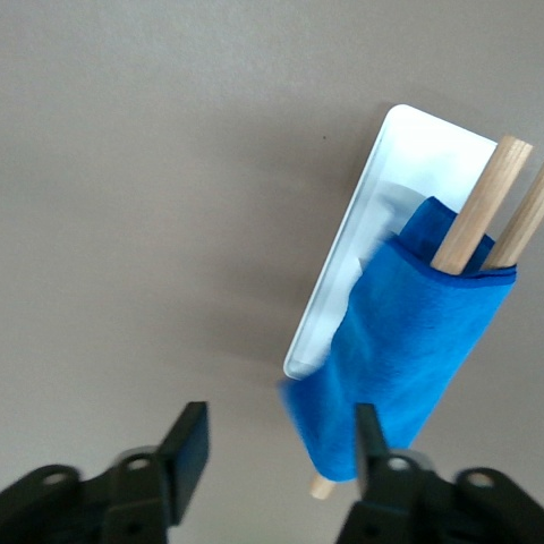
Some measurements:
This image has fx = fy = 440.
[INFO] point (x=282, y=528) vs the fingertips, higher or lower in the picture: lower
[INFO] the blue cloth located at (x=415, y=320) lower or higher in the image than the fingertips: higher
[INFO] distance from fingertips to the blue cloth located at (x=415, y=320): 9.9 centimetres
